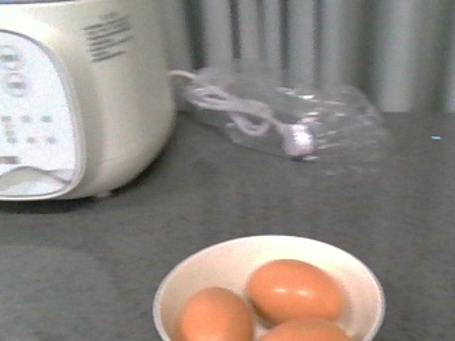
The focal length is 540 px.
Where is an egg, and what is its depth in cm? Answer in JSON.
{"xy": [215, 319], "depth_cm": 27.7}
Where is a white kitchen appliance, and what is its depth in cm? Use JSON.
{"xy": [15, 49], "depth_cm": 37.2}
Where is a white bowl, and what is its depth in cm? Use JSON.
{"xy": [225, 265], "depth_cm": 32.4}
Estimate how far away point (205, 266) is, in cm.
31.6
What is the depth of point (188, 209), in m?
0.466
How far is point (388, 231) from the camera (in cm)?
43.5
